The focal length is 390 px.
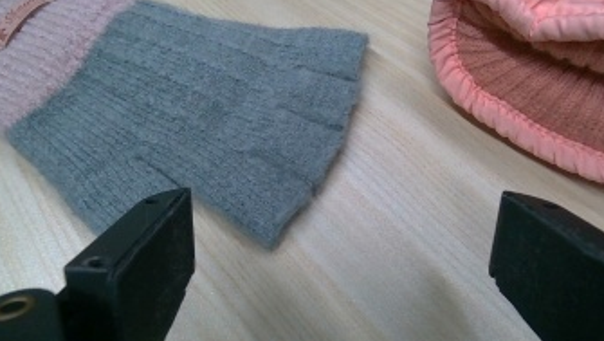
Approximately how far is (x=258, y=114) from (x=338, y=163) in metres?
0.034

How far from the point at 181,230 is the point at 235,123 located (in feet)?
0.219

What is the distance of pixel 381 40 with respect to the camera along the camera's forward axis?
17.0 cm

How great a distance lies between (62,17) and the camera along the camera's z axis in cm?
16.2

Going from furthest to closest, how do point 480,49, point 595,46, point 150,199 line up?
1. point 480,49
2. point 595,46
3. point 150,199

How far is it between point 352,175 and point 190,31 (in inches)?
3.57

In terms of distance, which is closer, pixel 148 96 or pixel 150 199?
pixel 150 199

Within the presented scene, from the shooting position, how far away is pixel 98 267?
6.0 cm

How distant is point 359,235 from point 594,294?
2.89 inches

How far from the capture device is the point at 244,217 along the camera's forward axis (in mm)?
129

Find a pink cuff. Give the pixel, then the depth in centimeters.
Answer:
[36,55], 15.5 centimeters

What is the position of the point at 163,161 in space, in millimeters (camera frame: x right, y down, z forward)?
(-49, -3, 139)

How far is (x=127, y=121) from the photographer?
145mm

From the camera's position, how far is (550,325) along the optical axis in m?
0.069

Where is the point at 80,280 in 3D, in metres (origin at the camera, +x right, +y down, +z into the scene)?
(-0.034, 0.017, 0.060)

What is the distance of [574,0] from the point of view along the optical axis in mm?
112

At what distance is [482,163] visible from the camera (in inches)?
5.46

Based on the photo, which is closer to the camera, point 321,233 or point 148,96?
point 321,233
